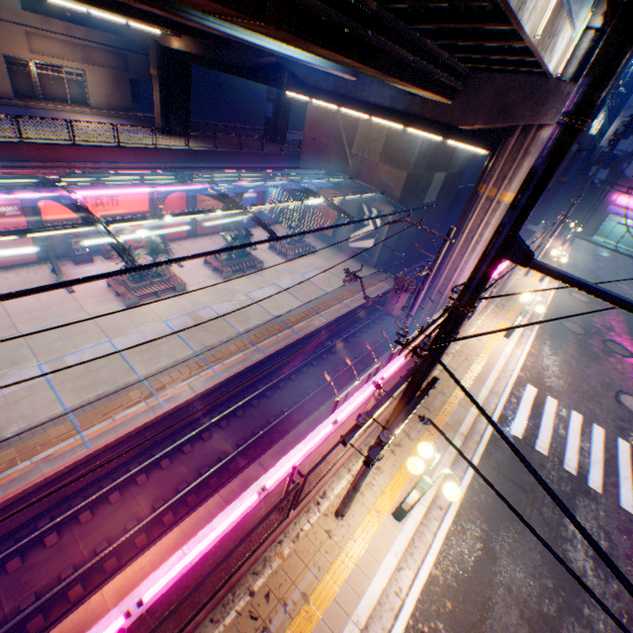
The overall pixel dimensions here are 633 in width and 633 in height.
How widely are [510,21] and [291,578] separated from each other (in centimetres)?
1299

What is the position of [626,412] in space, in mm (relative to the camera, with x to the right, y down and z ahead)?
(11825, 3678, 12070)

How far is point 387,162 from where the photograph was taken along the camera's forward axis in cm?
2738

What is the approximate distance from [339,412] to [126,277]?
18.0m

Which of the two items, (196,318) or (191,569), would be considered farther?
(196,318)

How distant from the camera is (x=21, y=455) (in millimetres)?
11648

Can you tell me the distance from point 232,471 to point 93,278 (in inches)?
379

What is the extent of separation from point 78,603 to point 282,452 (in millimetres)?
7719

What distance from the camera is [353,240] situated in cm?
3114

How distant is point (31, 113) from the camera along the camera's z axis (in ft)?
91.8

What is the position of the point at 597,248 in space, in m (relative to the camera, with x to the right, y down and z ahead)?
(30.87, -7.43, 34.72)

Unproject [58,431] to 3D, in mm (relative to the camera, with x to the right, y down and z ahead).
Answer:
(-10271, 4593, 12617)

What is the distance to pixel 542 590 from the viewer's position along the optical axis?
21.5 ft

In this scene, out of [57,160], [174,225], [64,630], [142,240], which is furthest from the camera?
[174,225]

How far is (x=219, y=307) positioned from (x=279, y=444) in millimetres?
10634

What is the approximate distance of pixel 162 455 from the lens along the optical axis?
13812mm

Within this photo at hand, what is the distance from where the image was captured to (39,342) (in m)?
15.8

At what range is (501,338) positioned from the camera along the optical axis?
554 inches

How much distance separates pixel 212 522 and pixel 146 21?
981 inches

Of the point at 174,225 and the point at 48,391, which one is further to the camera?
the point at 174,225

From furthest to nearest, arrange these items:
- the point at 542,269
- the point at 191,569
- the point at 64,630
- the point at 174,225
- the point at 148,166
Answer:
1. the point at 174,225
2. the point at 148,166
3. the point at 64,630
4. the point at 191,569
5. the point at 542,269

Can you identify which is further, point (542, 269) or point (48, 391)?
point (48, 391)

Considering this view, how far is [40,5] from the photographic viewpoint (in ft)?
94.3
